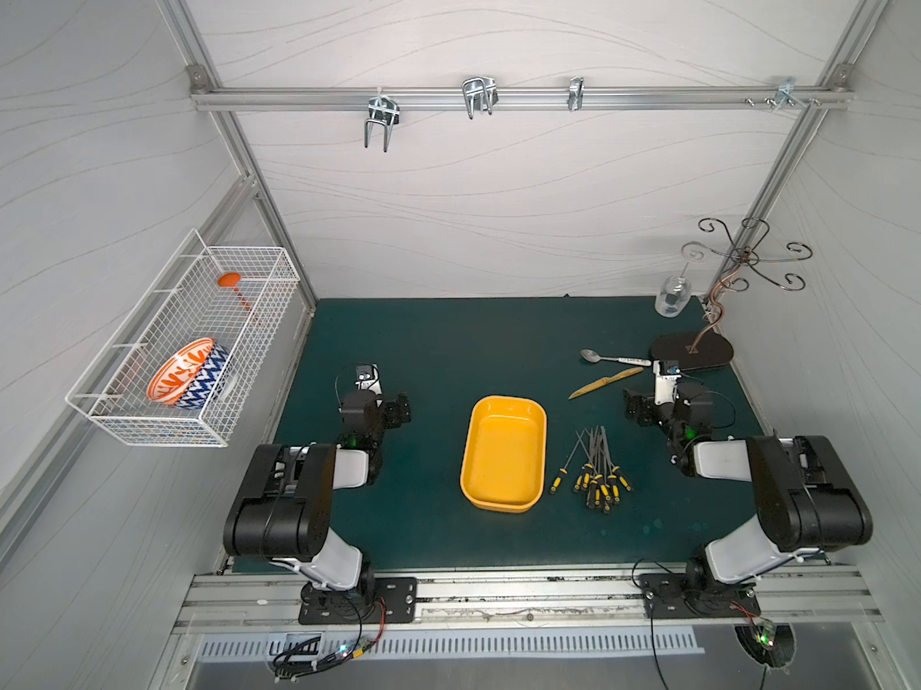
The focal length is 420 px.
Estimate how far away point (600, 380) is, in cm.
105.8
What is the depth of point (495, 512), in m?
0.848
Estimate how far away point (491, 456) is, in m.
0.920
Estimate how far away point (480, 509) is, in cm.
84.8
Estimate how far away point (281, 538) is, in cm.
44.5
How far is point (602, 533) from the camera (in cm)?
83.0
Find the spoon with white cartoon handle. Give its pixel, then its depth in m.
(585, 354), 1.095 m
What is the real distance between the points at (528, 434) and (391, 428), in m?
0.302
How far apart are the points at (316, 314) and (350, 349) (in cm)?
20.2
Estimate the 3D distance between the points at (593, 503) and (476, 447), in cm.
27.1
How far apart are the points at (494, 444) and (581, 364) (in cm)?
32.7
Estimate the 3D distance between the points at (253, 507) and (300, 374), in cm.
66.1
